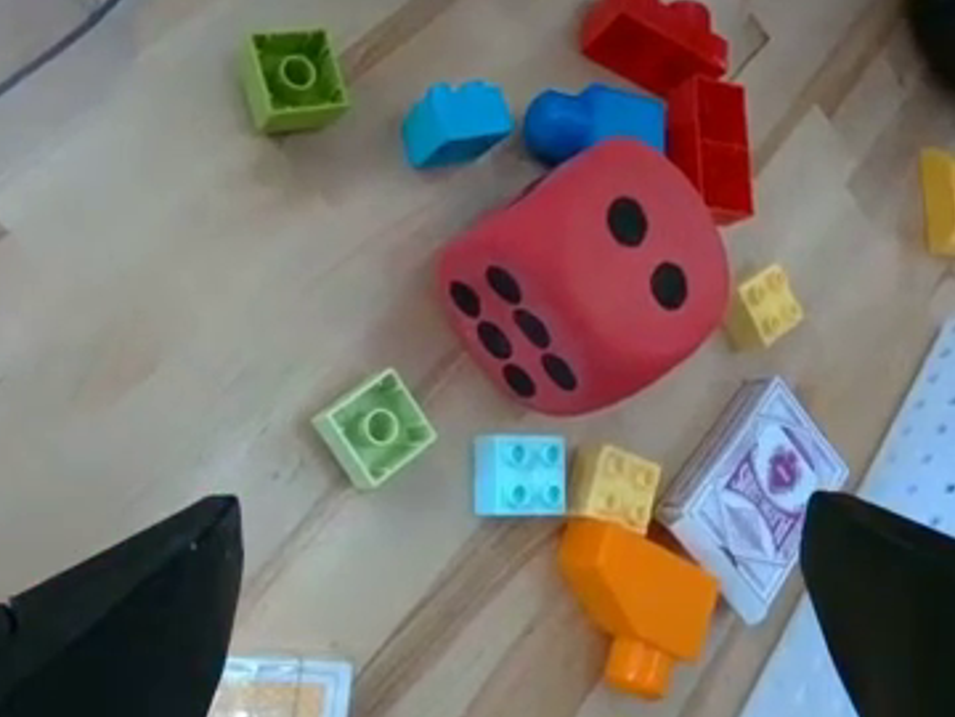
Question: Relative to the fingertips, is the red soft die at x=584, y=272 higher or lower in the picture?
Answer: The red soft die at x=584, y=272 is higher in the picture.

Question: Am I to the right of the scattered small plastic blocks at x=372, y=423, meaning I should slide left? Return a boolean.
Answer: True

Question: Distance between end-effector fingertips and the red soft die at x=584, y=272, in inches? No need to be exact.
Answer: Estimated at 8 in.

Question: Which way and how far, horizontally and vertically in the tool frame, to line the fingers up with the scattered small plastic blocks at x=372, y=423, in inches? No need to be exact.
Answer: Shift 2 in to the left and 3 in down.

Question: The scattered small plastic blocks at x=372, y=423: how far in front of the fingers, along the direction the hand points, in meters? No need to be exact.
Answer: 0.20 m from the fingertips.

